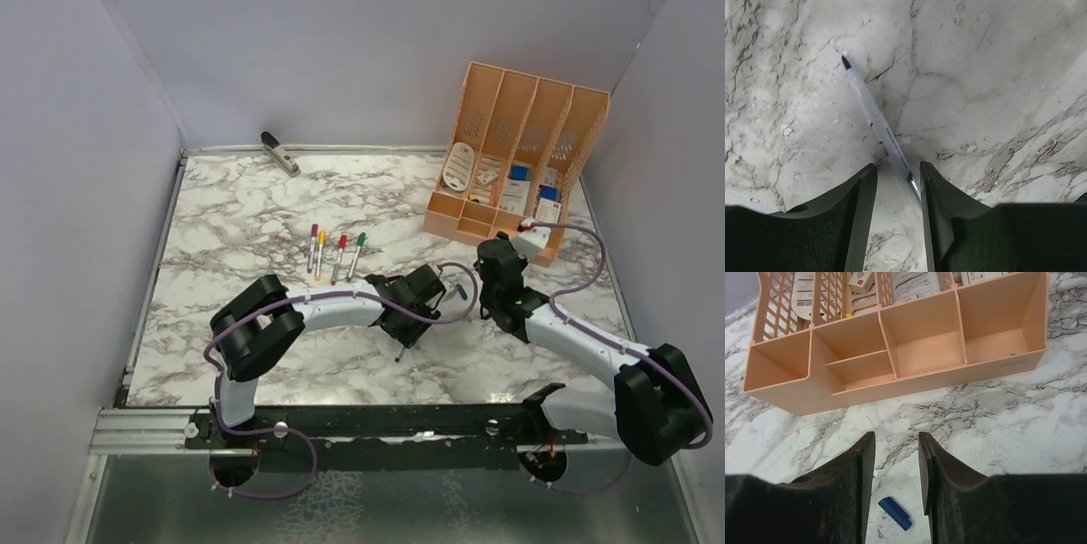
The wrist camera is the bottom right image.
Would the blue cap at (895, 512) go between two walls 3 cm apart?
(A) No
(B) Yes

(B) Yes

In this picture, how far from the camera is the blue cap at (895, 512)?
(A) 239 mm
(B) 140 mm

(A) 239 mm

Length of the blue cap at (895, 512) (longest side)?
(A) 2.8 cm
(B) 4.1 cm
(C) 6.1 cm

(B) 4.1 cm

